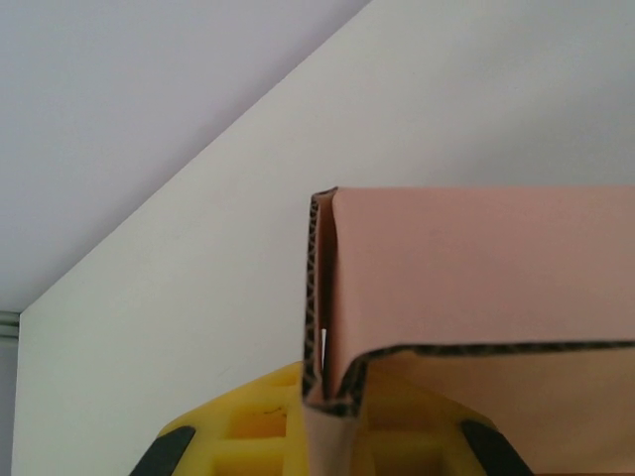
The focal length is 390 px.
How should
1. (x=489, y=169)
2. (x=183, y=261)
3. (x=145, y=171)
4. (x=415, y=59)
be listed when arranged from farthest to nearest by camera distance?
(x=145, y=171) > (x=183, y=261) > (x=415, y=59) > (x=489, y=169)

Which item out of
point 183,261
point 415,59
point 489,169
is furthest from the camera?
point 183,261

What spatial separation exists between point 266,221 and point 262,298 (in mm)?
78

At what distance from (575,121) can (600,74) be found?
0.04 m

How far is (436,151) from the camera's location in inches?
12.56

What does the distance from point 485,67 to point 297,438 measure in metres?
0.35

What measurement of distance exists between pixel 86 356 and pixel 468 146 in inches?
18.47

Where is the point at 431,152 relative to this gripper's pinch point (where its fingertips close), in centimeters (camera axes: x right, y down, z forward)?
(9.4, -10.5, 22.8)

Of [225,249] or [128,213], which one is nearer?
[225,249]

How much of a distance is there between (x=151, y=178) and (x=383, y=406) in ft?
1.63

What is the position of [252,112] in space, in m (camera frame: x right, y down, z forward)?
(-0.073, -0.147, 0.455)

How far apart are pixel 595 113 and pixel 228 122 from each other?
37.6 cm

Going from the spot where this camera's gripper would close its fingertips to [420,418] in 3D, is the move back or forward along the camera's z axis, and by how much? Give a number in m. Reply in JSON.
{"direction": "back", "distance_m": 0.026}

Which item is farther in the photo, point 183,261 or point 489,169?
point 183,261

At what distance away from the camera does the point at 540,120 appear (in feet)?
0.93

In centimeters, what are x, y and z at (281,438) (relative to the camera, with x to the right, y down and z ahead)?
(-0.5, 3.2, 6.1)

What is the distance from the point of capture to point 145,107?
0.43m

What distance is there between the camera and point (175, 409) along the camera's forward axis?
1.190 feet

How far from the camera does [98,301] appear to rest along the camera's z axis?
48.0 centimetres

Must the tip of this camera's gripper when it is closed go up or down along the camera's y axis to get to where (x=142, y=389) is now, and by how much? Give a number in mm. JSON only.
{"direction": "down", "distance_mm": 119}

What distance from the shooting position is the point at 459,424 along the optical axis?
6.2cm

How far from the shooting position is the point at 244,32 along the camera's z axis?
1.356 ft

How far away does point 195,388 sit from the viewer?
359mm

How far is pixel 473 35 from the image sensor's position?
33.9 cm

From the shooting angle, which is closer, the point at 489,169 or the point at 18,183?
the point at 489,169

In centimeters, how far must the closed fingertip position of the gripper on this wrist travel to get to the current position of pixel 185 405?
31.5

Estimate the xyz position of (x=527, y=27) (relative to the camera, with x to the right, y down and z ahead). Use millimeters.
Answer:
(174, -173, 315)
